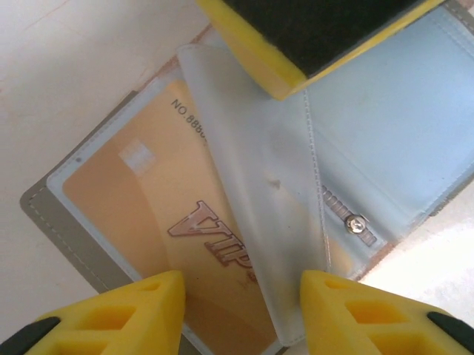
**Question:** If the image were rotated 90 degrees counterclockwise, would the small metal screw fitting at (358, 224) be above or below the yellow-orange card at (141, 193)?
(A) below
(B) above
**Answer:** B

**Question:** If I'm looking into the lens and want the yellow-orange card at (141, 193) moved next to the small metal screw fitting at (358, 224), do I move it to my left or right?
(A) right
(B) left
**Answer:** B

